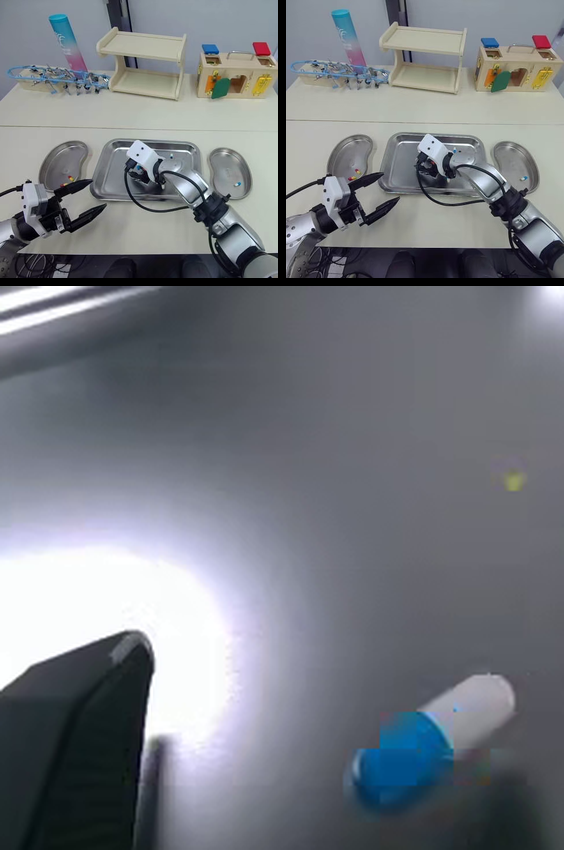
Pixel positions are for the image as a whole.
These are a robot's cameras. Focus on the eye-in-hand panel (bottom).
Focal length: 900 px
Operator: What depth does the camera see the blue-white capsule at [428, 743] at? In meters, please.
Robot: Estimated at 0.109 meters.
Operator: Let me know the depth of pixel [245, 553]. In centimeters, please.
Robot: Roughly 12.7 centimeters from the viewpoint.
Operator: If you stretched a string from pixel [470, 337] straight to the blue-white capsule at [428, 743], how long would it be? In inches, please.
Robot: Estimated: 3.0 inches.
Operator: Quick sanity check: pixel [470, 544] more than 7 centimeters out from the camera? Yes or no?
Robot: yes
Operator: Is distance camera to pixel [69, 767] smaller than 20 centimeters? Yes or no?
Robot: yes
